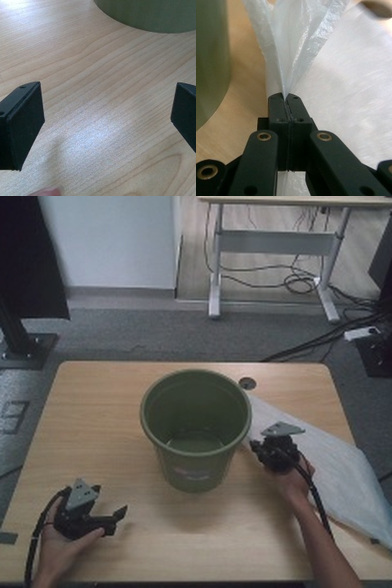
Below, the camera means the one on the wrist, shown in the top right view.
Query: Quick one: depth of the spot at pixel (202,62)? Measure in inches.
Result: Around 3.8 inches.
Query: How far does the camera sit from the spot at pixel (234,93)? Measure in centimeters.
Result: Around 14.8 centimeters.
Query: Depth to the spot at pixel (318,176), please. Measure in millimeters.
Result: Around 68 millimeters.
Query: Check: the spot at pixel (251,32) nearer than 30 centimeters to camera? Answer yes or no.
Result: Yes.
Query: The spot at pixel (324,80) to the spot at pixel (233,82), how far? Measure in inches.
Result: Around 3.3 inches.
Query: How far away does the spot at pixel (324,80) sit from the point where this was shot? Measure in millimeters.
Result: Around 170 millimeters.
